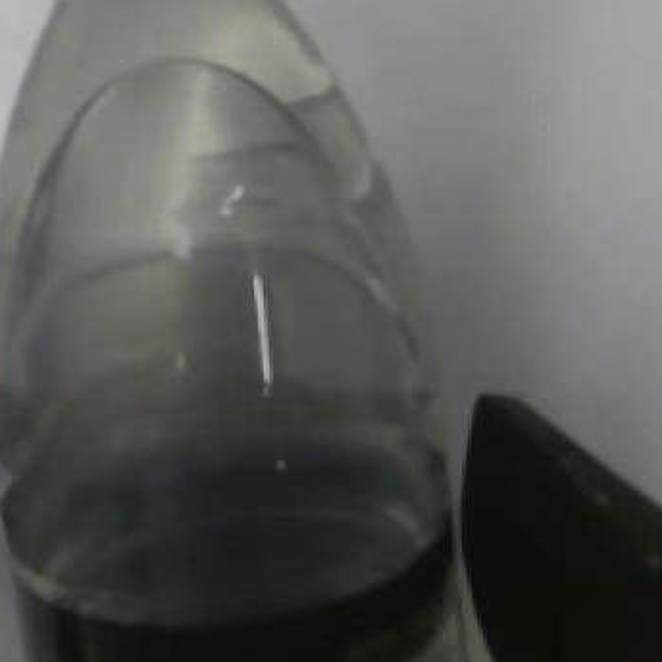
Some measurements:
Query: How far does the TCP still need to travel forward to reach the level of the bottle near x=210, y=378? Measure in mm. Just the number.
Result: 23
